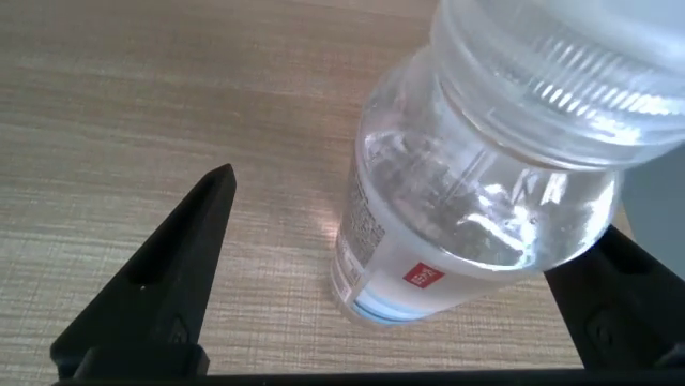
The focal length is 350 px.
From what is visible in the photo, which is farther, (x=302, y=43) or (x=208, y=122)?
(x=302, y=43)

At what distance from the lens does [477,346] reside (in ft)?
0.718

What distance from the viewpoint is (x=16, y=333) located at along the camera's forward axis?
0.186 metres

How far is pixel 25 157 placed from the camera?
0.226 m

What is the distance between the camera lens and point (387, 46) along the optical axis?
0.320 meters

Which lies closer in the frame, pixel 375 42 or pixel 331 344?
pixel 331 344

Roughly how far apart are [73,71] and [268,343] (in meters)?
0.244

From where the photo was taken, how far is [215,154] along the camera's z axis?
9.80 inches

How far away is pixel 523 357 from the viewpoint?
0.220m

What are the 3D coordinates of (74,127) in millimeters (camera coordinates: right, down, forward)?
(-186, -44, 240)

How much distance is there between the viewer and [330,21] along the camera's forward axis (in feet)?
1.047

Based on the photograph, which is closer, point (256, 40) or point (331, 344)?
point (331, 344)

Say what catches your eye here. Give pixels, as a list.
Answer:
- clear bottle (460, 204)

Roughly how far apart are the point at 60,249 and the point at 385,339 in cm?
20.4

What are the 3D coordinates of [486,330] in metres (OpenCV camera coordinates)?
(0.094, 0.091, 0.224)

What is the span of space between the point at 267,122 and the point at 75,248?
0.484 feet

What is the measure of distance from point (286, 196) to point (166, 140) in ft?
0.311

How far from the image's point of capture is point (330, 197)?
24.9 centimetres
